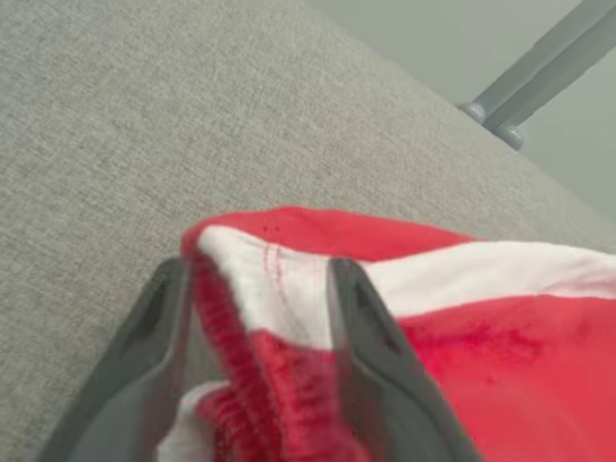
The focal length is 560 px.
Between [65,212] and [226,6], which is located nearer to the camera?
[65,212]

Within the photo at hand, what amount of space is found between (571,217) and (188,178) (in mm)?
235

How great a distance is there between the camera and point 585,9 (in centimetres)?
58.1

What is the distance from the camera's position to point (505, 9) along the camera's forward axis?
1.929 ft

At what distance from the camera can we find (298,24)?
275mm

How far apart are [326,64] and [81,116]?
0.445 ft

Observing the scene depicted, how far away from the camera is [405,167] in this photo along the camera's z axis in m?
0.241

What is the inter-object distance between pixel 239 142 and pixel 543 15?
1.676 feet

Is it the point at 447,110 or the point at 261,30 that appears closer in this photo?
the point at 261,30

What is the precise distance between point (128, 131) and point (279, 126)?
2.43 inches

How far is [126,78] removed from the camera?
17.6cm

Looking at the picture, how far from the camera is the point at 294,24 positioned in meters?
0.271

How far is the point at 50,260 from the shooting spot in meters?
0.127

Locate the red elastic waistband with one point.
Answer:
(288, 389)

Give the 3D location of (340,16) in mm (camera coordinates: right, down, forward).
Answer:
(34, -230, 609)

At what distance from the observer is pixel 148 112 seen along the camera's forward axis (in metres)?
0.172

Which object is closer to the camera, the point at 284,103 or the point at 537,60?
the point at 284,103

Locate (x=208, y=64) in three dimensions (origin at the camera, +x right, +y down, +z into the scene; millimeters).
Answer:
(-37, -62, 204)
